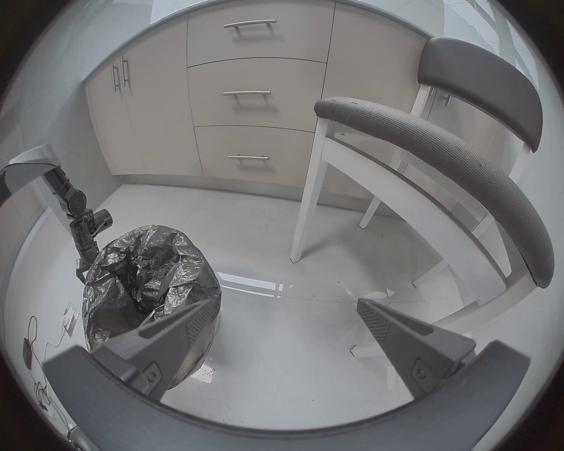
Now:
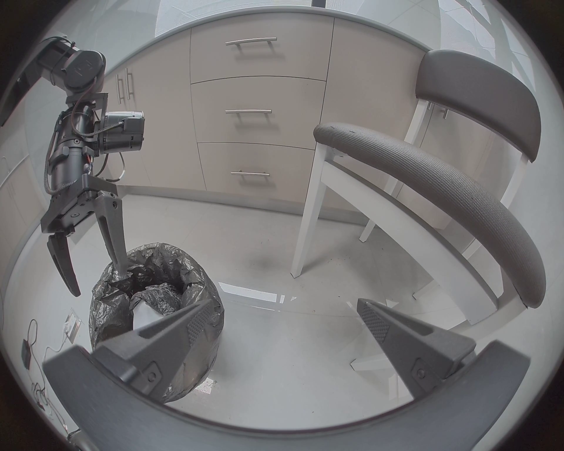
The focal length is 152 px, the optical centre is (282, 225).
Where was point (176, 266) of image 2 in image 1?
[170, 247]
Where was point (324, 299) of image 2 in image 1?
[324, 285]
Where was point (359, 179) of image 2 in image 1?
[362, 154]
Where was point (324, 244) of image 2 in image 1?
[323, 230]
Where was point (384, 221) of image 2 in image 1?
[389, 197]
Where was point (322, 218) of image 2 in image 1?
[321, 204]
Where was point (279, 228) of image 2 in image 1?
[278, 214]
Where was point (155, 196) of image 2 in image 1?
[152, 185]
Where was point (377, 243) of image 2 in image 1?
[377, 229]
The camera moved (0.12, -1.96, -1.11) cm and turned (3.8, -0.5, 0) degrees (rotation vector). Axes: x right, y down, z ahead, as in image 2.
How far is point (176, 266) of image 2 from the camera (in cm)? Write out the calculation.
In image 1: (170, 247)
Lens distortion: too large to triangulate
Depth ≈ 22.5 cm
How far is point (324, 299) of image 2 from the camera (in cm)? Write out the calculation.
In image 1: (324, 285)
Lens distortion: too large to triangulate
Depth ≈ 44.7 cm
